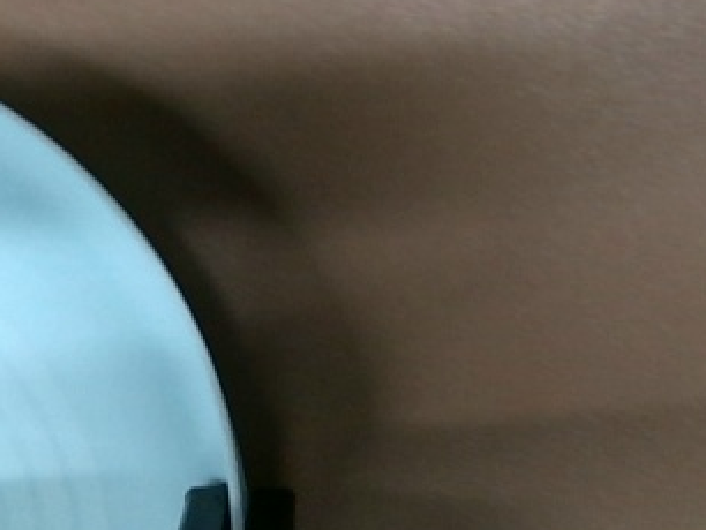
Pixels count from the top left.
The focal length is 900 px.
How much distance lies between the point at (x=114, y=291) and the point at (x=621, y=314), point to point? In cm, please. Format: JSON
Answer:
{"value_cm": 8.5}
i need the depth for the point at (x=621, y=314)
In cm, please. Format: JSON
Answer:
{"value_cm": 15.2}
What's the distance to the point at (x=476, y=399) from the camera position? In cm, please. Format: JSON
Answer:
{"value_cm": 15.7}
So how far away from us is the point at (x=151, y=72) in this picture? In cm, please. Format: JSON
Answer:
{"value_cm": 14.6}
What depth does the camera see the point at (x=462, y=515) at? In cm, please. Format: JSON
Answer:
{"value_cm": 16.3}
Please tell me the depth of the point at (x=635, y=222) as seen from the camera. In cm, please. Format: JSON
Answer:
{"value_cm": 14.8}
